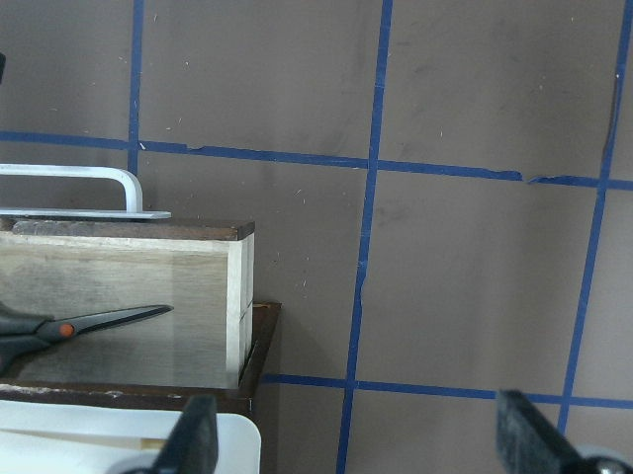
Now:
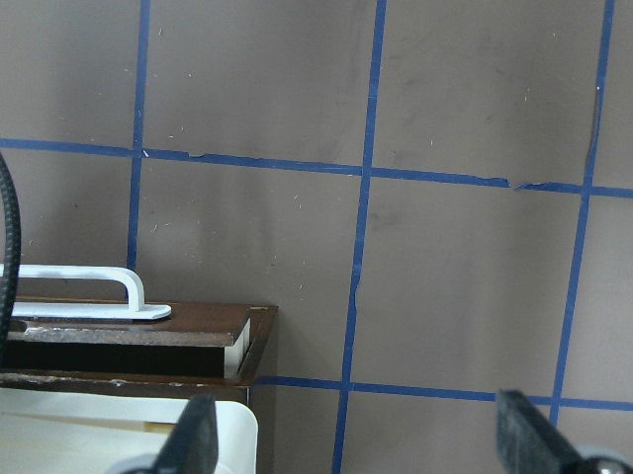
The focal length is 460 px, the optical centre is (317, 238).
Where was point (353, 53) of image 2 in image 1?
[359, 39]
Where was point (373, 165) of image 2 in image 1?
[380, 157]
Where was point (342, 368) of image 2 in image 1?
[347, 367]
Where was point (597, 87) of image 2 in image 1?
[617, 75]
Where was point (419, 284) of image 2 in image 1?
[427, 281]
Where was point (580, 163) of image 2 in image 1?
[596, 155]
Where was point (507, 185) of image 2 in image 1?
[520, 178]
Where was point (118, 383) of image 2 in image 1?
[114, 395]
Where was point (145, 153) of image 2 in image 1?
[142, 145]
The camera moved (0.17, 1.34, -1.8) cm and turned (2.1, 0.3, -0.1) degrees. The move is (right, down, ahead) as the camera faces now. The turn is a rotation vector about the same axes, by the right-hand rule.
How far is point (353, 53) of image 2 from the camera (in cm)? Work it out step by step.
In image 1: (359, 39)
Lens distortion: small
With the camera's turn undone = (359, 39) rotated by (-2.1, -0.3, 0.1) degrees = (356, 59)
Parallax in y = 59 - 53 = 6 px, too small to triangulate
Estimated depth ~ 47.6 cm
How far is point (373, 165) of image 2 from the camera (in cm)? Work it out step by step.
In image 1: (380, 157)
Lens distortion: small
With the camera's turn undone = (380, 157) rotated by (-2.1, -0.3, 0.1) degrees = (377, 174)
Parallax in y = 174 - 165 = 9 px, too small to triangulate
Estimated depth ~ 48.8 cm
